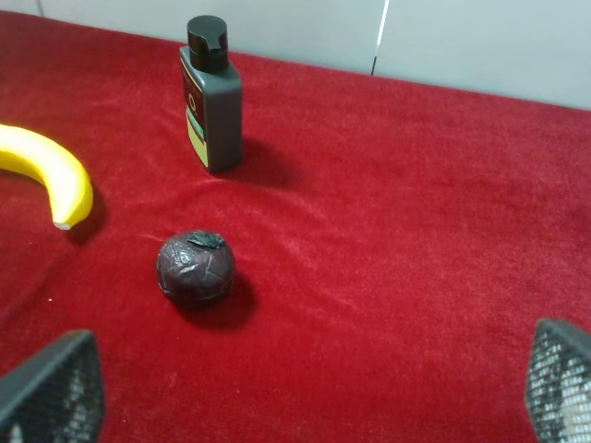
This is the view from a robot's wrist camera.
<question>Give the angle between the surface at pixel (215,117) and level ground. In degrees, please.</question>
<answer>88 degrees</answer>
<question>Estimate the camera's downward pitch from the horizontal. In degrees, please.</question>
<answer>48 degrees</answer>
